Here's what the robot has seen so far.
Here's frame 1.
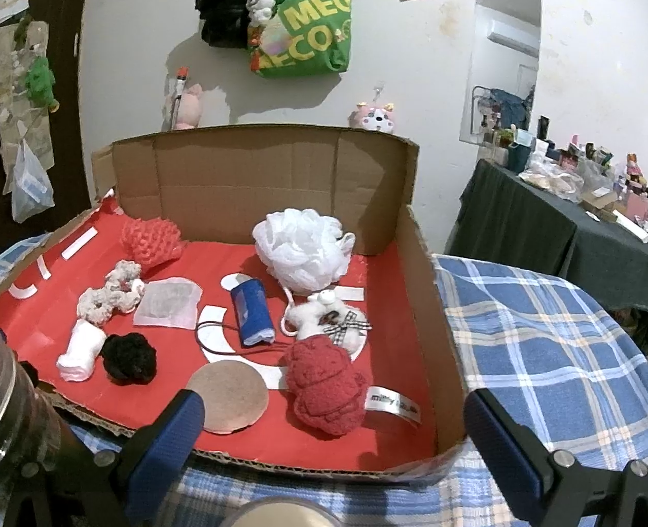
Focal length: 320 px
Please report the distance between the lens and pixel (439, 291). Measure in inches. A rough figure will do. approx. 7 inches
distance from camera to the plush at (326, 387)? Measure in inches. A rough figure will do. approx. 6 inches
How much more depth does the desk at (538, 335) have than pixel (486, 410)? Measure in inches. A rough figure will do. approx. 6 inches
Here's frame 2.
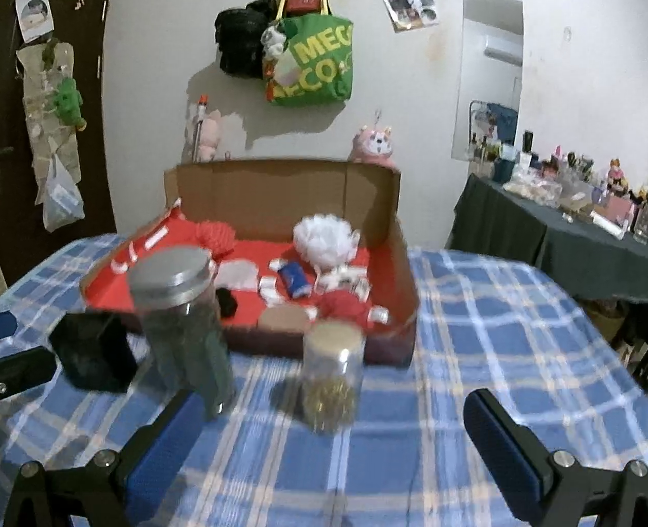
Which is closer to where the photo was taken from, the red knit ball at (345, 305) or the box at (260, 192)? the red knit ball
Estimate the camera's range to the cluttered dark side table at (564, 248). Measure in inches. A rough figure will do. approx. 26 inches
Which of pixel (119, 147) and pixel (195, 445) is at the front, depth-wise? pixel (195, 445)
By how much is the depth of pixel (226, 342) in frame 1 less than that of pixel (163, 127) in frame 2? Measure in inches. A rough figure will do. 42 inches
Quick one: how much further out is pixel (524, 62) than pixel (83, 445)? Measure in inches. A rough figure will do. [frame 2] approx. 32 inches
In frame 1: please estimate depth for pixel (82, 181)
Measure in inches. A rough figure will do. approx. 49 inches
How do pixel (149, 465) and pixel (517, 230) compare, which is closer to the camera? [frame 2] pixel (149, 465)
